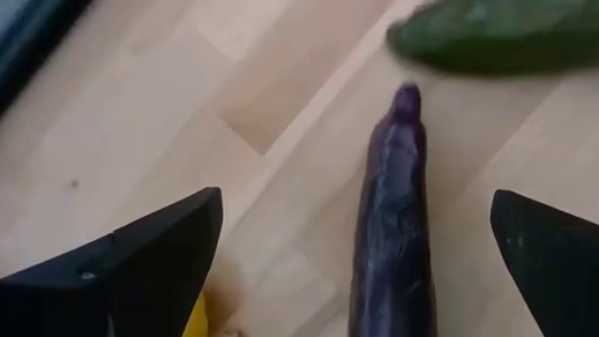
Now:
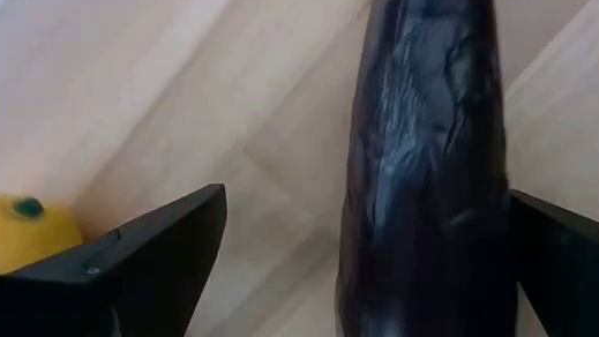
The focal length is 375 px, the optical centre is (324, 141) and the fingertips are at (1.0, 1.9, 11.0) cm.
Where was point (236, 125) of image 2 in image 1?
[288, 232]
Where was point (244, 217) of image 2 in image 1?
[293, 286]
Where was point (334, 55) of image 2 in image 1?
[344, 195]
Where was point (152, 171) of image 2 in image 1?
[239, 257]
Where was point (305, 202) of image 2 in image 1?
[329, 279]
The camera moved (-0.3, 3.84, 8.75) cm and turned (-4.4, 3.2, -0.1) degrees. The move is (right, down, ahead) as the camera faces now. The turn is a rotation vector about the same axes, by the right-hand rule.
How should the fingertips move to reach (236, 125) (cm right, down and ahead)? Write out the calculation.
Match in image 1: (288, 232)
Lens distortion: small
Corrected for the turn = (288, 232) rotated by (4.4, -3.2, 0.1) degrees = (267, 202)
Disparity in y = 202 - 125 = 77 px
Pixels from centre = 202 - 141 = 61 px
Depth = (focal length * move down - pixels from centre * move ahead) / disparity = (375 * 3.84 - 61 * 8.75) / 77 = (1440 - 533.75) / 77 = 906.25 / 77 = 11.8 cm
Right of the camera = (x - centre x) * depth / focal length = (236 - 324) * 11.8 / 375 = -2.8 cm
Down from the camera = (y - centre y) * depth / focal length = (125 - 141) * 11.8 / 375 = -0.5 cm
Offset = (right, down, depth) - fingertips = (-2.8, -0.5, 11.8) - (1.0, 1.9, 11.0) = (-3.8, -2.4, 0.8) cm
Would closing now pinch that exact spot? no
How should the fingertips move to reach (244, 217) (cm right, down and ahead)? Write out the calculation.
Match in image 1: (293, 286)
Lens distortion: small
Corrected for the turn = (293, 286) rotated by (4.4, -3.2, 0.1) degrees = (273, 254)
Disparity in y = 254 - 217 = 37 px
Pixels from centre = 254 - 141 = 113 px
Depth = (focal length * move down - pixels from centre * move ahead) / disparity = (375 * 3.84 - 113 * 8.75) / 37 = (1440 - 988.75) / 37 = 451.25 / 37 = 12.2 cm
Right of the camera = (x - centre x) * depth / focal length = (244 - 324) * 12.2 / 375 = -2.6 cm
Down from the camera = (y - centre y) * depth / focal length = (217 - 141) * 12.2 / 375 = 2.5 cm
Offset = (right, down, depth) - fingertips = (-2.6, 2.5, 12.2) - (1.0, 1.9, 11.0) = (-3.6, 0.6, 1.2) cm
Would closing now pinch that exact spot? maybe
